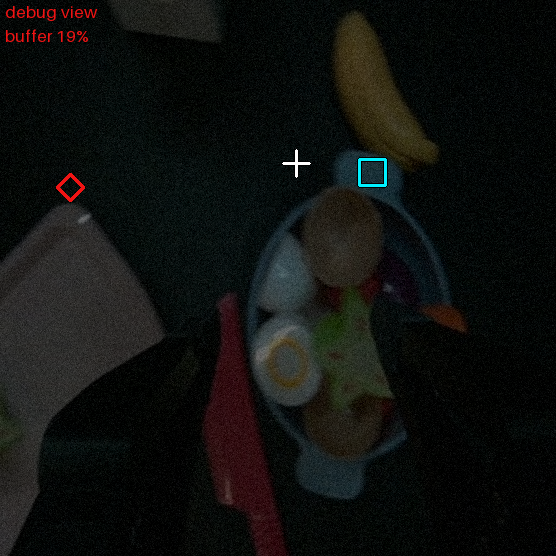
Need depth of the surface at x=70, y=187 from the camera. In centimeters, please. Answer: 30.2
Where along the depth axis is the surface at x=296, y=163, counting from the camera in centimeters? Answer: 30.6
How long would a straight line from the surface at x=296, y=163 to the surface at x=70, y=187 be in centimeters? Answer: 20.2
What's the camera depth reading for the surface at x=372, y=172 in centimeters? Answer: 29.6
